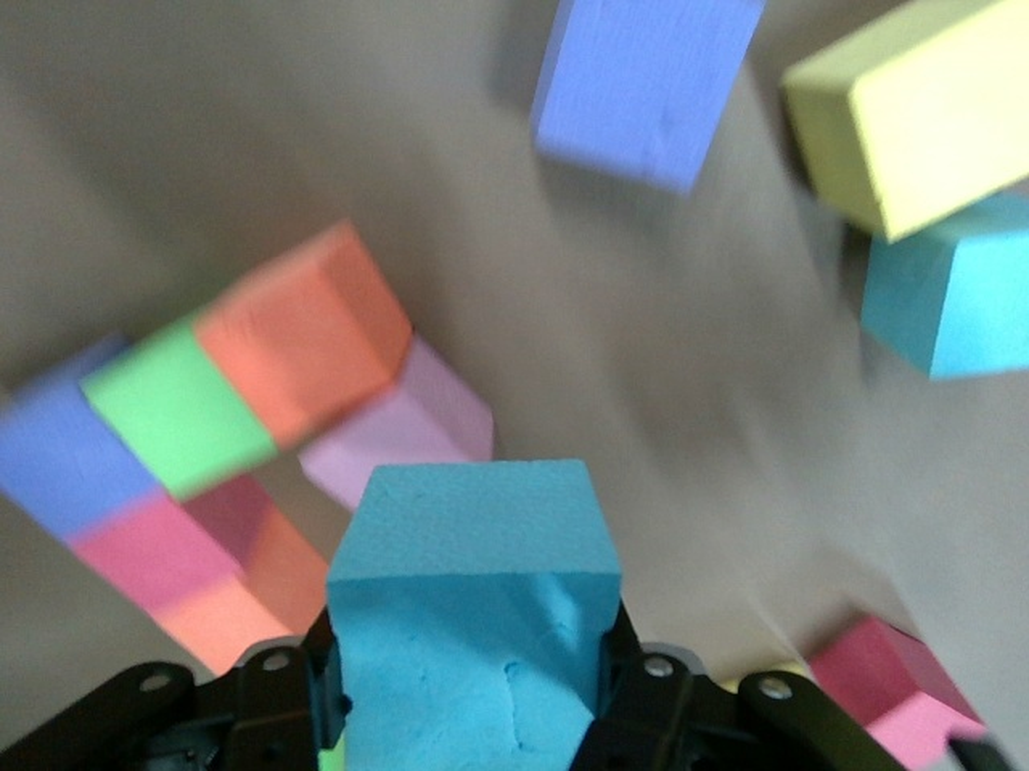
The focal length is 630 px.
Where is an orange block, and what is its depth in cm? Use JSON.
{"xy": [309, 336], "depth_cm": 24.9}
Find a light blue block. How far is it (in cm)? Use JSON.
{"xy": [476, 577], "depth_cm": 12.1}
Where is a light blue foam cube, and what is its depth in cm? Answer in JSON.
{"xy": [944, 288], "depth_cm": 24.1}
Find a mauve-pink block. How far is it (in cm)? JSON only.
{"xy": [426, 421], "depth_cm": 26.9}
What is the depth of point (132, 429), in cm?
26.7
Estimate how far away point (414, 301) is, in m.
0.304
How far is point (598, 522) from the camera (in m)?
0.139
